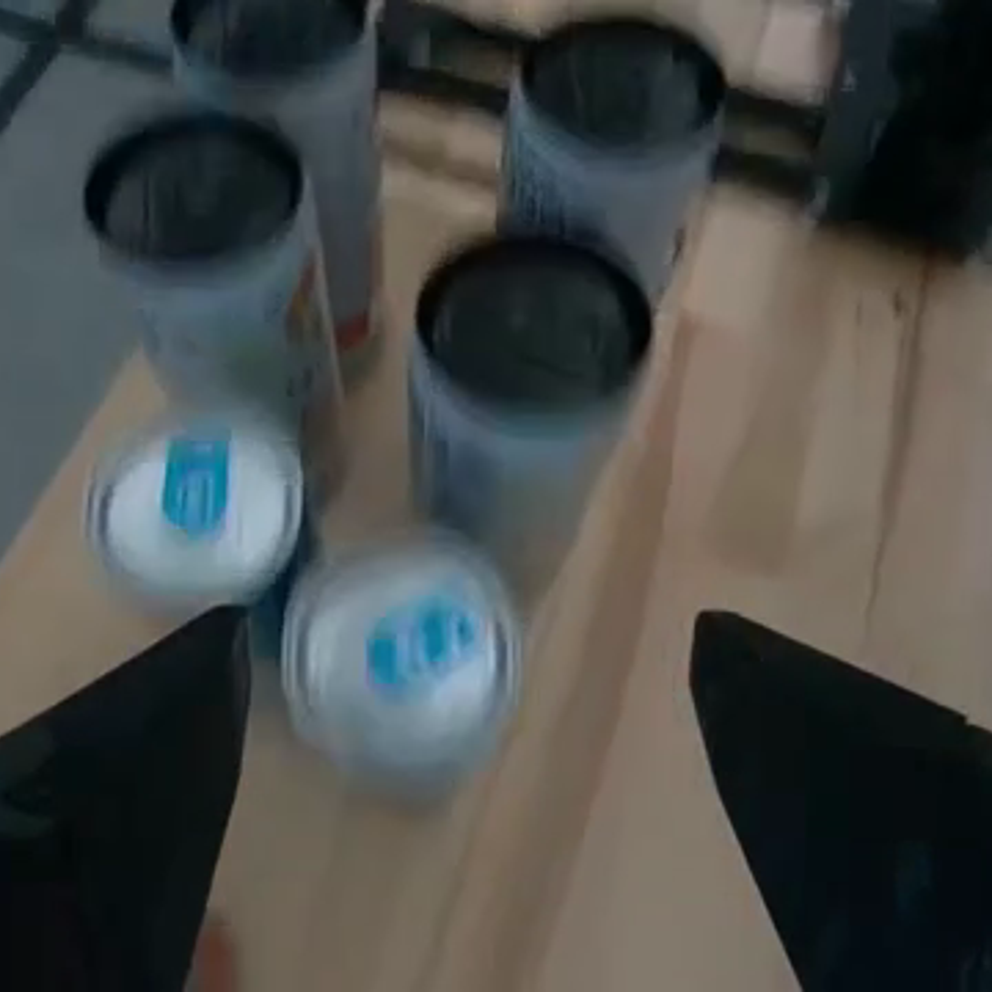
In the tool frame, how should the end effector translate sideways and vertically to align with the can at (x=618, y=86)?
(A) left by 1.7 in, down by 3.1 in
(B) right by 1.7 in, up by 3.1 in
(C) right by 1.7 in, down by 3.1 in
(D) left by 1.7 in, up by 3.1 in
(B) right by 1.7 in, up by 3.1 in
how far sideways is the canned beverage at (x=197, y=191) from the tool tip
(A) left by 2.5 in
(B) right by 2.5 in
(A) left by 2.5 in
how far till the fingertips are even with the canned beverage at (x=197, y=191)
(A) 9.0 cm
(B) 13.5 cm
(B) 13.5 cm
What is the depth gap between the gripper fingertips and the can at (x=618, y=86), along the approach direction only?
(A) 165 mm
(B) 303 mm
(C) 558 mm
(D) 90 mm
(A) 165 mm
